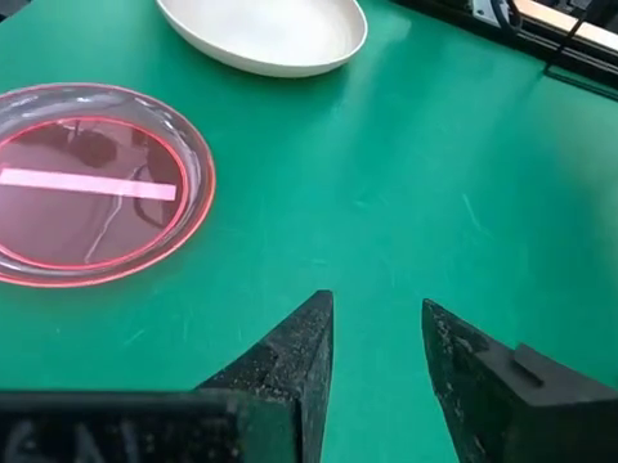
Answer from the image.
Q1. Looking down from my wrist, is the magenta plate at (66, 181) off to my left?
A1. Yes

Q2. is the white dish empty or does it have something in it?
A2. the white dish looks empty.

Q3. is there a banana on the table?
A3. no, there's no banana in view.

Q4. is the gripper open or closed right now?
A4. it's open

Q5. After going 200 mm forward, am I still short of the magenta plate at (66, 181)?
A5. No

